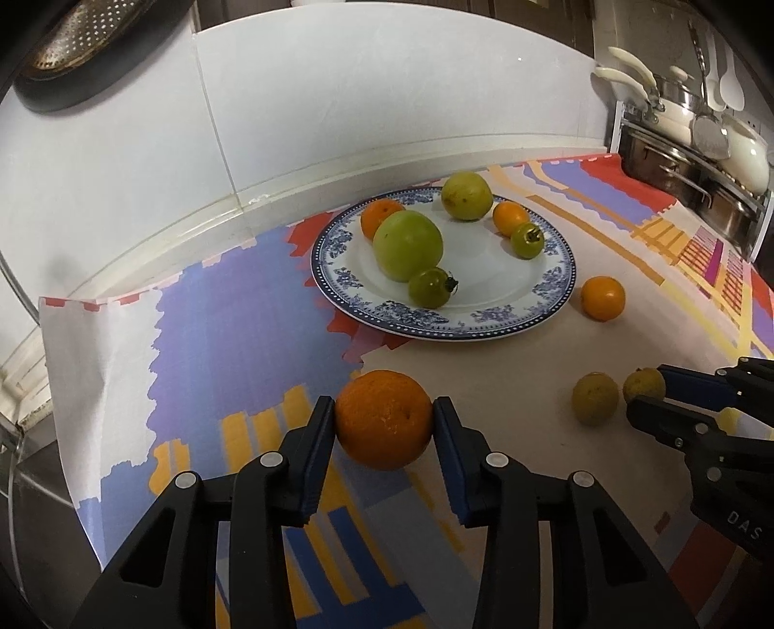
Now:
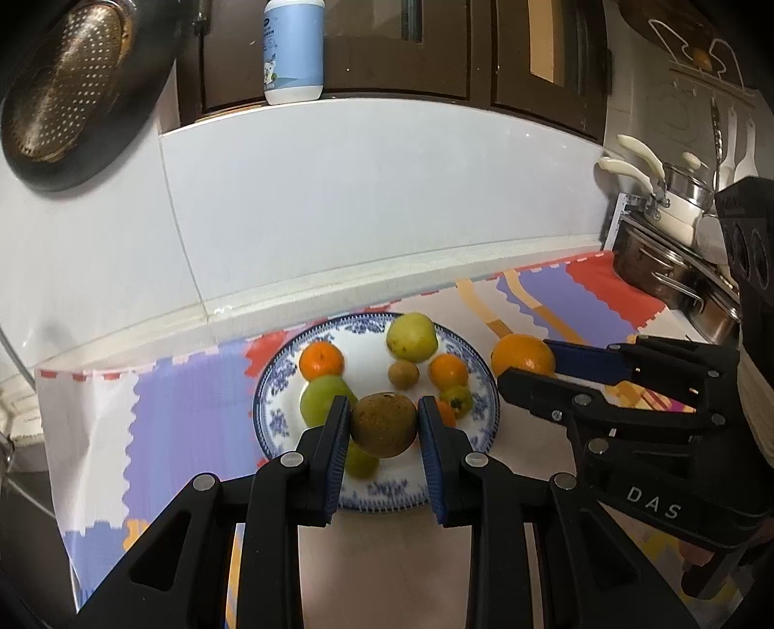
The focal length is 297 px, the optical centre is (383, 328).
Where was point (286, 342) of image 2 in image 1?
[334, 218]
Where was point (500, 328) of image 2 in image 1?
[540, 200]
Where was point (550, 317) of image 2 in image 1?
[579, 196]
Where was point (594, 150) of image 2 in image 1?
[589, 61]
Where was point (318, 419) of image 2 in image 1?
[400, 250]
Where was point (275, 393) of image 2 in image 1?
[334, 256]
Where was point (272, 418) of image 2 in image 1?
[338, 275]
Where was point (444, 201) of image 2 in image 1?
[467, 91]
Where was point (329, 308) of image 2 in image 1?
[371, 189]
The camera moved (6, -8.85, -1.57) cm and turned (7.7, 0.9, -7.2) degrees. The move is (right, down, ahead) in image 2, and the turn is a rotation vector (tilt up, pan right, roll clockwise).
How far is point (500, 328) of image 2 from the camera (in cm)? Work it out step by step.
In image 1: (540, 200)
Lens distortion: too large to triangulate
Depth by eye ≈ 33.3 cm
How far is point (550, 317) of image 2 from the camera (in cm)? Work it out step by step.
In image 1: (579, 196)
Lens distortion: too large to triangulate
Depth by eye ≈ 35.2 cm
